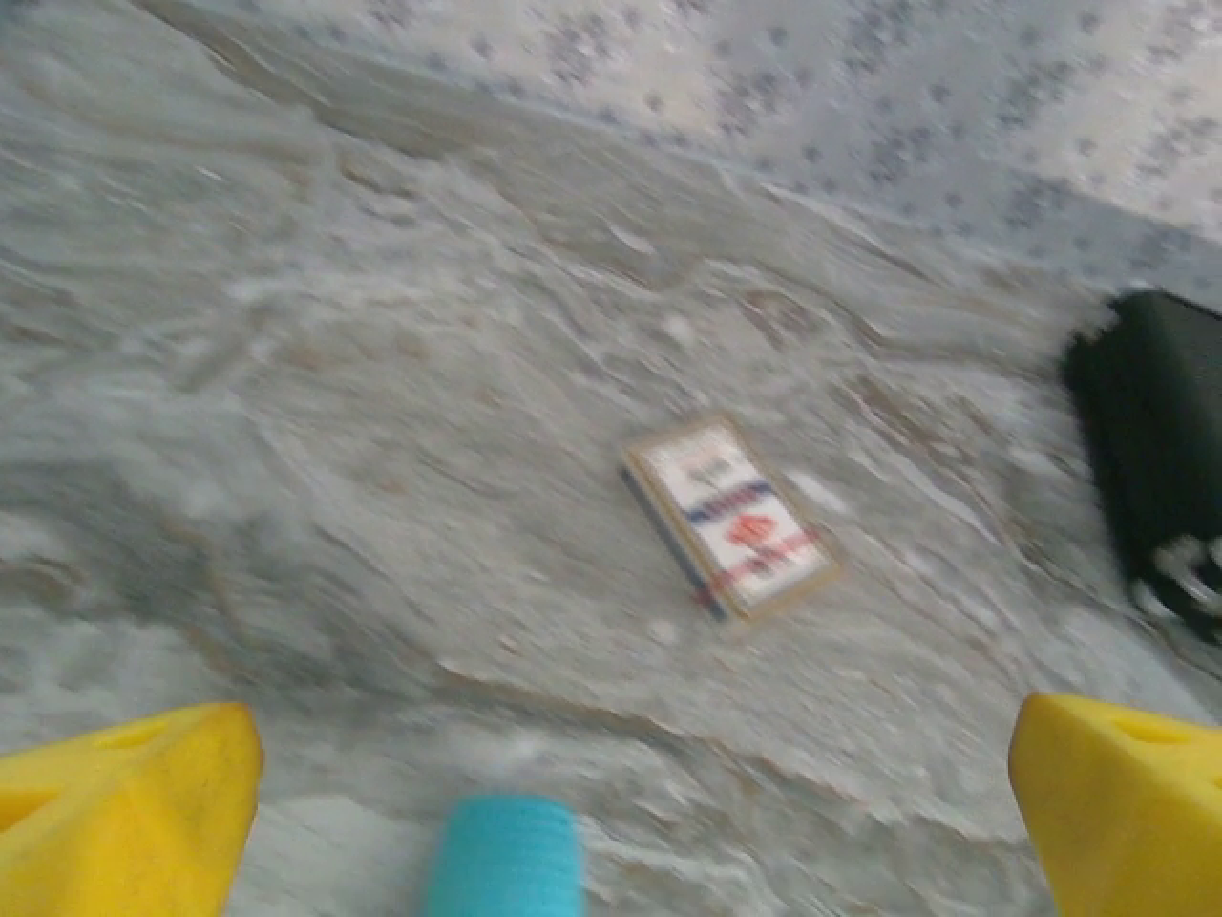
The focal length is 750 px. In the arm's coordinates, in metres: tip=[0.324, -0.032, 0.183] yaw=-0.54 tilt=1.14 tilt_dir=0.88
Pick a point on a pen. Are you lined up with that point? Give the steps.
Pen: pixel (501, 858)
Spot straight below the gripper: (476, 894)
Offset right in the image: about 0.005 m
Offset up in the image: about 0.009 m
Image right, in the arm's axes = (cos(yaw), sin(yaw)) = (cos(-0.54), sin(-0.54)) = (0.858, -0.514)
Image up, in the arm's axes = (-sin(yaw), cos(yaw)) = (0.514, 0.858)
Move = offset right * image right + offset up * image up = 0.005 * (0.858, -0.514) + 0.009 * (0.514, 0.858) = (0.009, 0.005) m
Goal = tip + move = (0.324, -0.032) + (0.009, 0.005) = (0.333, -0.027) m
Length of the move = sqrt(0.009^2 + 0.005^2) = 0.010 m
Lined up (within 0.02 m)? 0.010 < 0.02, so yes
